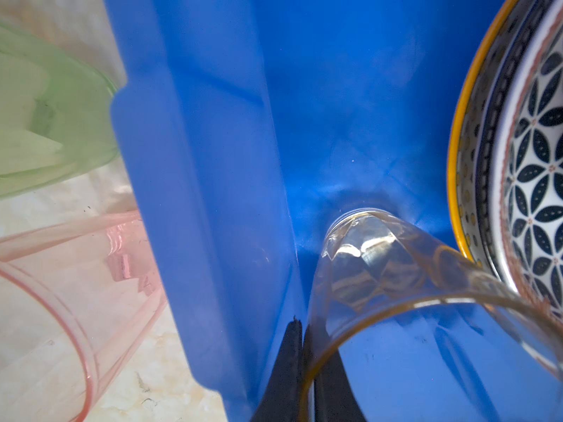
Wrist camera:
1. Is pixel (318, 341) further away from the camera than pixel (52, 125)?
No
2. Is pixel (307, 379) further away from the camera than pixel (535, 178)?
No
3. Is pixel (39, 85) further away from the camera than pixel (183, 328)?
Yes
